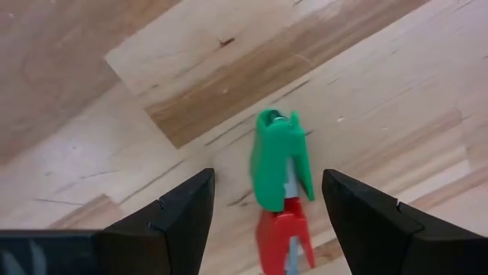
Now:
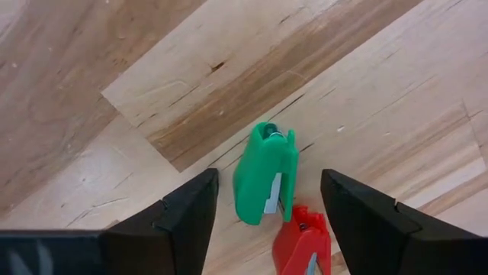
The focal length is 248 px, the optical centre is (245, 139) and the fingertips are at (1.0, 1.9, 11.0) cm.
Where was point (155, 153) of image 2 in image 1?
[152, 126]
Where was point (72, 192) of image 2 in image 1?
[59, 160]
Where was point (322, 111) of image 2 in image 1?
[325, 98]
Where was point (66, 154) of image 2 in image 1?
[58, 119]
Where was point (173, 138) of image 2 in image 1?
[173, 112]
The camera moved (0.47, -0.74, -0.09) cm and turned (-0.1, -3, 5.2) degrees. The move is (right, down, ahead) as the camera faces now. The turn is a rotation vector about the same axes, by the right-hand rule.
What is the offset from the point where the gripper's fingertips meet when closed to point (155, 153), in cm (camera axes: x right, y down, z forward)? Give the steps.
Same point in image 1: (152, 126)
Lens distortion: small
With the camera's turn undone = (152, 126) rotated by (0.1, 3, -5.2) degrees = (166, 134)
Shift in y = 134 - 153 = -19 px
Pixels from centre = 134 - 139 = -5 px
Depth = (focal length · move down - pixels from centre · move ahead) / shift = (248 · (-0.74) - (-5) · (-0.09)) / (-19) = (-183.52 - 0.45) / (-19) = -183.97 / (-19) = 9.7 cm
Right of the camera = (x - centre x) · depth / focal length = (155 - 245) · 9.7 / 248 = -3.5 cm
Down from the camera = (y - centre y) · depth / focal length = (153 - 139) · 9.7 / 248 = 0.5 cm
Offset = (right, down, depth) - fingertips = (-3.5, 0.5, 9.7) - (1.0, 1.9, 11.0) = (-4.5, -1.4, -1.3) cm
Between the fingers? maybe
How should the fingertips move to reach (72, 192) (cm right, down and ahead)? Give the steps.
Same point in image 1: (59, 160)
Lens distortion: small
With the camera's turn undone = (59, 160) rotated by (0.1, 3, -5.2) degrees = (81, 174)
Shift in y = 174 - 192 = -18 px
Pixels from centre = 174 - 139 = 35 px
Depth = (focal length · move down - pixels from centre · move ahead) / shift = (248 · (-0.74) - 35 · (-0.09)) / (-18) = (-183.52 - (-3.15)) / (-18) = -180.37 / (-18) = 10.0 cm
Right of the camera ≈ -7.1 cm
Down from the camera ≈ 2.2 cm
Offset = (right, down, depth) - fingertips = (-7.1, 2.2, 10.0) - (1.0, 1.9, 11.0) = (-8.1, 0.3, -1.0) cm
Between the fingers? no
